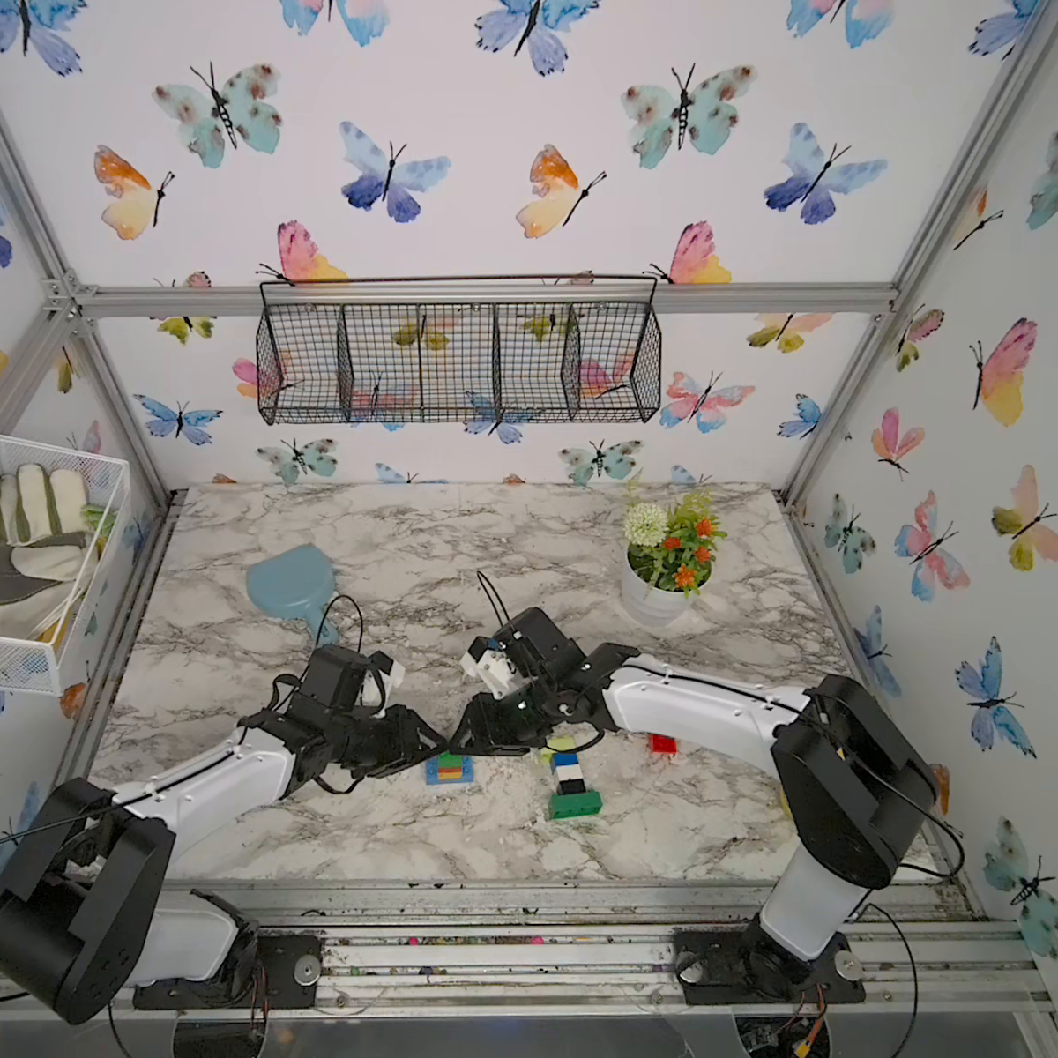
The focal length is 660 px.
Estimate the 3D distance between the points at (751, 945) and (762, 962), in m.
0.021
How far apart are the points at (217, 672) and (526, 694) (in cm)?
50.5
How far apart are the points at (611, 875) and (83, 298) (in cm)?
105.4
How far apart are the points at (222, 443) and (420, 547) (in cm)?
40.0
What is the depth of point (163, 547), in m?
1.184
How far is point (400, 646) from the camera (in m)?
1.037
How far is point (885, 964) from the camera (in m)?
0.765
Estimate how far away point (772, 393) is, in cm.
110.7
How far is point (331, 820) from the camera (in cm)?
86.6
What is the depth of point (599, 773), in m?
0.907
